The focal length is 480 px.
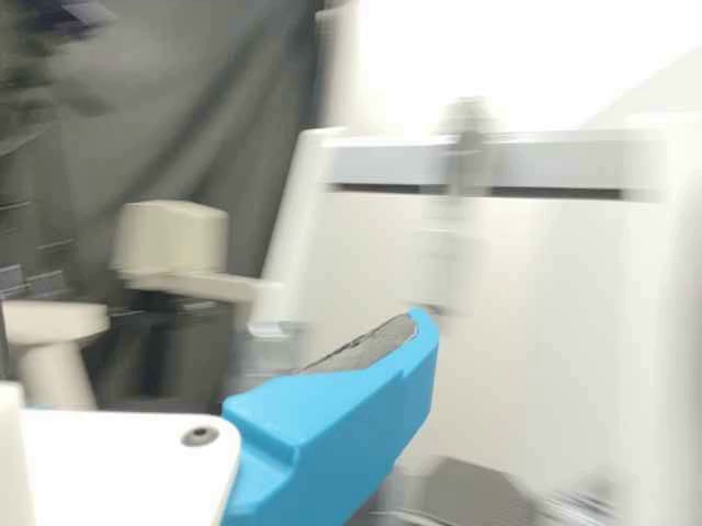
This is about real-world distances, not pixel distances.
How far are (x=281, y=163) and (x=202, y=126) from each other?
170 mm

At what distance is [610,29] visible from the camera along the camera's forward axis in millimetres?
606

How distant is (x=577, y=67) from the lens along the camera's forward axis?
620 mm

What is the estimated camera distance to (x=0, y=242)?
79.4 centimetres

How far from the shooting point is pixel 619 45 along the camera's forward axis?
0.599 m

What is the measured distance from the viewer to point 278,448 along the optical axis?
0.227ft

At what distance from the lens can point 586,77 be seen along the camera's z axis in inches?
24.14

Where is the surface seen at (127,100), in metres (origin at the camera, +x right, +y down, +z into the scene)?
(-0.408, -0.292, 0.866)

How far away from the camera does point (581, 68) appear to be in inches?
24.29

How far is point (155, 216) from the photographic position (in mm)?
539

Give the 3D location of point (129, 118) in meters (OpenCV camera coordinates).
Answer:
(-0.407, -0.261, 0.873)

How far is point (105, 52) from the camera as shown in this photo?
0.830 m

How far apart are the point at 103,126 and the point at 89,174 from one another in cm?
8.9

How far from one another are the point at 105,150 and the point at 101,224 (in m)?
0.132

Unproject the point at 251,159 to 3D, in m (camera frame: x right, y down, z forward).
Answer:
(-0.220, -0.220, 1.015)

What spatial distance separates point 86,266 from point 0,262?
12.4 cm

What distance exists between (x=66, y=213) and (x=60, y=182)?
0.173 feet
